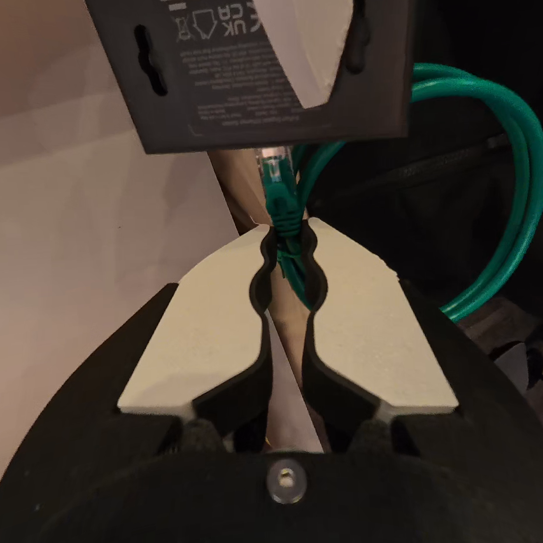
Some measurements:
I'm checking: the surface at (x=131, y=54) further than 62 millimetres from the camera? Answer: yes
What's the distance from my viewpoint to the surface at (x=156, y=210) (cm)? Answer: 33.2 centimetres
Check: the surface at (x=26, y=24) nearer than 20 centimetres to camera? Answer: no
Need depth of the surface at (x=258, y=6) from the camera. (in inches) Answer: 2.4 inches
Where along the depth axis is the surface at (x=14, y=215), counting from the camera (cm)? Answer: 29.6 centimetres
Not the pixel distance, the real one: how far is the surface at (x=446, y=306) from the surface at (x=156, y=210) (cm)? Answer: 27.4 centimetres
